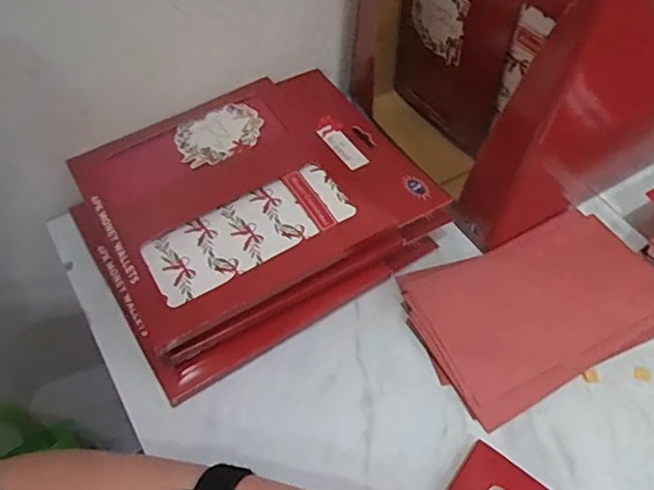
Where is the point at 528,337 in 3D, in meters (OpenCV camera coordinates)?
(0.144, 0.066, 0.409)

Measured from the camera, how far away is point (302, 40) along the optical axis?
502 mm

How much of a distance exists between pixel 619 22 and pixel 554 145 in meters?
0.108

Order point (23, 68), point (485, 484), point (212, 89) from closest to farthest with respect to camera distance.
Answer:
point (485, 484) → point (23, 68) → point (212, 89)

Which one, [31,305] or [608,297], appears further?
[31,305]

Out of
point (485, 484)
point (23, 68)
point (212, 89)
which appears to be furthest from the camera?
point (212, 89)

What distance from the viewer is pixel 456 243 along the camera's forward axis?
1.533 ft

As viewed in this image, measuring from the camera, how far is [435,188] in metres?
0.447

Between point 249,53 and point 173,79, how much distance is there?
6.9 cm

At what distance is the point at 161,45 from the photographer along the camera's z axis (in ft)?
1.461

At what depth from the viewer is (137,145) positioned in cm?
45.6

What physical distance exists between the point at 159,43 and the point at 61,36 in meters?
0.075

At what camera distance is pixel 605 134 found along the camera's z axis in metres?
0.517

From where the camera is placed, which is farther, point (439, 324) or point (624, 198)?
point (624, 198)

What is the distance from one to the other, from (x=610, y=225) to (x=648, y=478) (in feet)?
0.669

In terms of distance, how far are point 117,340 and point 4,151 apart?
17.3 centimetres

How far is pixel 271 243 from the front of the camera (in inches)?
15.54

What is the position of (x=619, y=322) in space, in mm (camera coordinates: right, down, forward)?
(209, 56, 413)

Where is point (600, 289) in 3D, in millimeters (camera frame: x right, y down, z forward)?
(204, 33, 431)

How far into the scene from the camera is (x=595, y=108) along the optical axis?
0.499 meters

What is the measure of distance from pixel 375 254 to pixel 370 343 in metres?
0.064

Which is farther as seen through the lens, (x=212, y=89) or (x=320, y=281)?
(x=212, y=89)

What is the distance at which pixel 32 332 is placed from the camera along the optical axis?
573 millimetres
